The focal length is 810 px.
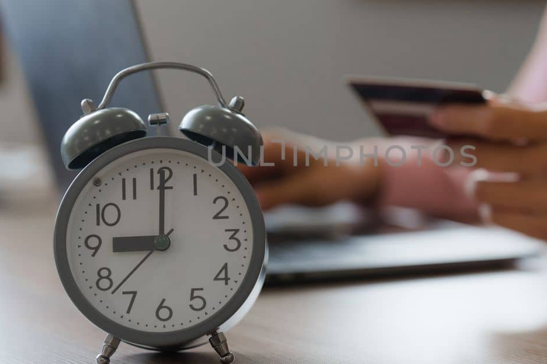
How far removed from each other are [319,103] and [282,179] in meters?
1.09

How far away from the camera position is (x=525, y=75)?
1.40m

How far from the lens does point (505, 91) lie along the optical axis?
89.7 inches

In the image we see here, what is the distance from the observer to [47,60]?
88 cm

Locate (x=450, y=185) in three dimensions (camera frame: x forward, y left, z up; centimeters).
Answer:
(115, -25, 0)

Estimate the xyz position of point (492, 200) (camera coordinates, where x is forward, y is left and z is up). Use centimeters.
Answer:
(76, -21, -2)

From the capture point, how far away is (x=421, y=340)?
504 mm

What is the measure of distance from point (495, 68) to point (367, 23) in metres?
0.44

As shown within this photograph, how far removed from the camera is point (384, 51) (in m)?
2.18

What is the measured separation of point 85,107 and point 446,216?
30.8 inches

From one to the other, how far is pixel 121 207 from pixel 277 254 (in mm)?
335

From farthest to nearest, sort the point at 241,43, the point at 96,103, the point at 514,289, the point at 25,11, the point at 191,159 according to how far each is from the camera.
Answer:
the point at 241,43, the point at 25,11, the point at 514,289, the point at 96,103, the point at 191,159

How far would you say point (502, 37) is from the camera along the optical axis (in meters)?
2.31

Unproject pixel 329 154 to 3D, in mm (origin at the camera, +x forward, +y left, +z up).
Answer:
(1045, -72, 35)

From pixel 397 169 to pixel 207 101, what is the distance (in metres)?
0.70

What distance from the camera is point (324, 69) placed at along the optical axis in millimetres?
2098

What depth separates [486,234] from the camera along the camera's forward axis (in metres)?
0.93

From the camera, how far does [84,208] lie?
452mm

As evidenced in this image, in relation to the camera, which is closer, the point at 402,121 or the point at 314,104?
the point at 402,121

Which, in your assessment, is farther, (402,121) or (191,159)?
(402,121)

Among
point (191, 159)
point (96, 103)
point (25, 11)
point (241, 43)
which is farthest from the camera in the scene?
point (241, 43)

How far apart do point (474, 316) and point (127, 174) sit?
0.88 ft

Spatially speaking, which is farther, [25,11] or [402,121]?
[25,11]
